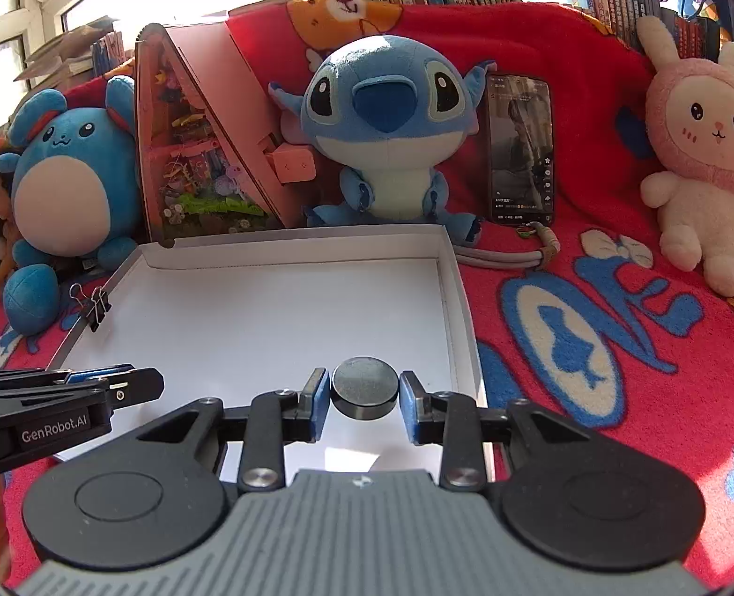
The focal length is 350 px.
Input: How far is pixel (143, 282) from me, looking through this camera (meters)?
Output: Around 0.297 m.
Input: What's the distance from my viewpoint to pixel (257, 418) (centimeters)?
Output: 8.1 cm from the camera.
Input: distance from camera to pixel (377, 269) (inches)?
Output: About 11.3 in.
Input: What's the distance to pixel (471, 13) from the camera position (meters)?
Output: Pixel (471, 13) sits about 0.270 m away.
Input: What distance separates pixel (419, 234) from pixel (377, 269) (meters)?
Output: Looks like 0.046 m.
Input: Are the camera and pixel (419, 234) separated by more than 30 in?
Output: No.
